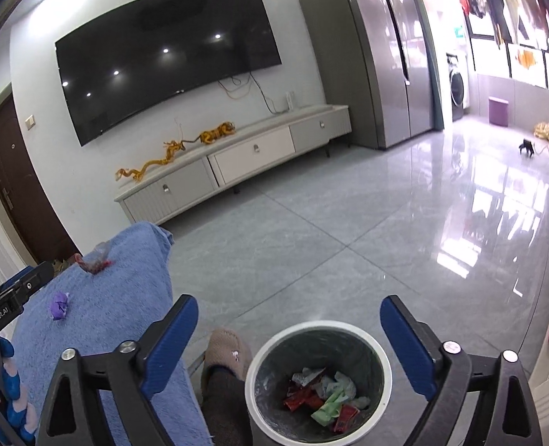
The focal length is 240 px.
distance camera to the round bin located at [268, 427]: 26.4 cm.
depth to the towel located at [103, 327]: 25.2 cm.
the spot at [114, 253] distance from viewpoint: 42.3 cm.
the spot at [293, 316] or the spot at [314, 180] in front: The spot at [293, 316].
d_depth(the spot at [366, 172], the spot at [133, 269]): 108.0 cm.
